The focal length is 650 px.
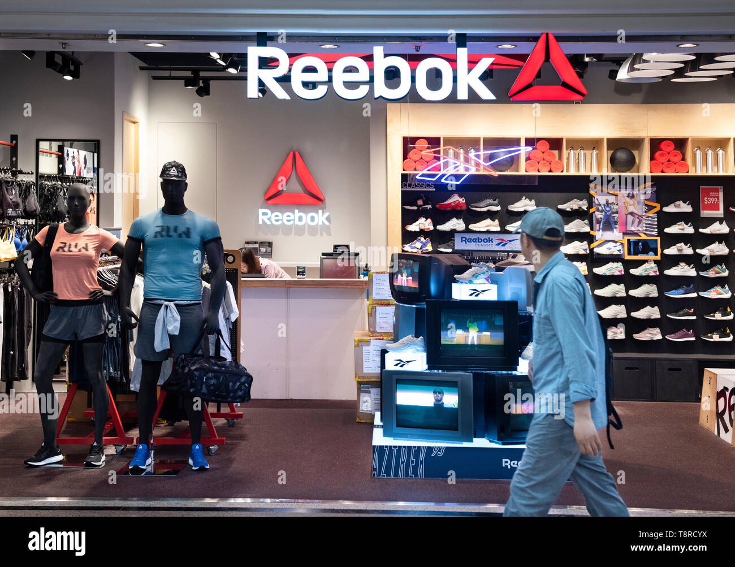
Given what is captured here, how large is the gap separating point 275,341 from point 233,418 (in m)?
1.04

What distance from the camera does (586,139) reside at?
754cm

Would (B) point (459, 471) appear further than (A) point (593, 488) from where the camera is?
Yes

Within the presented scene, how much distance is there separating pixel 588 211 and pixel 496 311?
3.96 m

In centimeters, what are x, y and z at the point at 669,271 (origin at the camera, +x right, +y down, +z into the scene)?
(338, -13, 730)

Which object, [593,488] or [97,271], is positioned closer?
[593,488]

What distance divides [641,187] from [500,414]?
4413mm

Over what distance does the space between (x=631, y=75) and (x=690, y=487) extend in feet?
12.6

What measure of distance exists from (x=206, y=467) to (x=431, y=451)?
1461 mm

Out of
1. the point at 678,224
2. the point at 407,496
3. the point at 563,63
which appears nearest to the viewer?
the point at 407,496

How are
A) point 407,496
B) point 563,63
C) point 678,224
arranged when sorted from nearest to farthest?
point 407,496 < point 563,63 < point 678,224

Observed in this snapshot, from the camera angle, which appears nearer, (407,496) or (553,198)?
(407,496)

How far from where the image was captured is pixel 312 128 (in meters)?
9.61

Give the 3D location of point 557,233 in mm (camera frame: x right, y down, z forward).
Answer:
(770, -202, 2643)

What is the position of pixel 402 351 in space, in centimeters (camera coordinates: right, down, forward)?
(25, 47, 455)

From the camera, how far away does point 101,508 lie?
350cm

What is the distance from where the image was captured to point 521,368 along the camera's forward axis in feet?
13.8

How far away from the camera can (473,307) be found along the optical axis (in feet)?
13.4

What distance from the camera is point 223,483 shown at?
157 inches

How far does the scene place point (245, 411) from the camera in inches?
234

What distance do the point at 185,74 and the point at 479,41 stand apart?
6.26 m

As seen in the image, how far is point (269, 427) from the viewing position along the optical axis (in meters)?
5.43

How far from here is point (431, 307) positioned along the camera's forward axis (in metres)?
4.10
